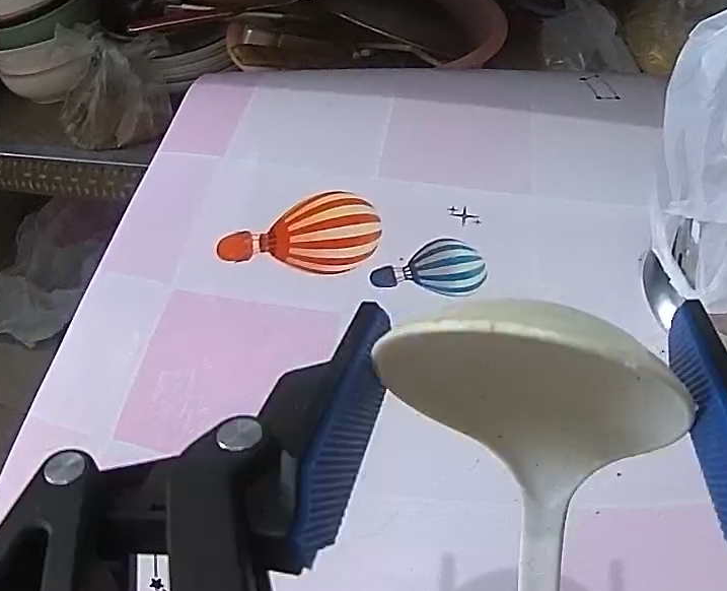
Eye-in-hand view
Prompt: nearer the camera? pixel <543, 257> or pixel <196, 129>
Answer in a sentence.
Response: Pixel <543, 257> is nearer the lens.

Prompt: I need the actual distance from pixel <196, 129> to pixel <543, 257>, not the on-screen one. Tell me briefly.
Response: Estimated: 24.4 cm.

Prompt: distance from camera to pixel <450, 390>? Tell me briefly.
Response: Roughly 11.1 cm.

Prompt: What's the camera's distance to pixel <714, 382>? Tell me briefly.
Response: Approximately 8.6 cm.

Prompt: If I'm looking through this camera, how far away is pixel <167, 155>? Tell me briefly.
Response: Approximately 39.6 cm.

